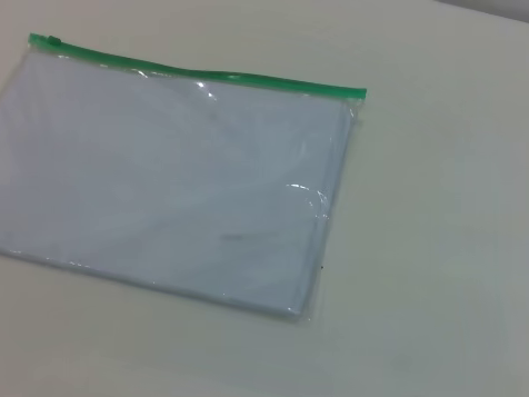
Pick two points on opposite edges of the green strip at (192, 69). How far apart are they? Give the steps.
Physical size ~ 31.0 cm
Opposite edges: (29, 43), (363, 98)
Apparent size = sqrt((363 - 29)**2 + (98 - 43)**2) = 338 px
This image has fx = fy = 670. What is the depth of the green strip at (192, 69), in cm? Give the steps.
Distance from the camera = focal length * physical size / apparent size = 670 * 31.0 / 338 = 61.4 cm
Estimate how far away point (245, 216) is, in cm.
54.0
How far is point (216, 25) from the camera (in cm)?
65.6
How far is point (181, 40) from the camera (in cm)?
64.2
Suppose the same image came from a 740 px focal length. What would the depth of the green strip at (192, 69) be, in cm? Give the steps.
Distance from the camera = focal length * physical size / apparent size = 740 * 31.0 / 338 = 67.9 cm
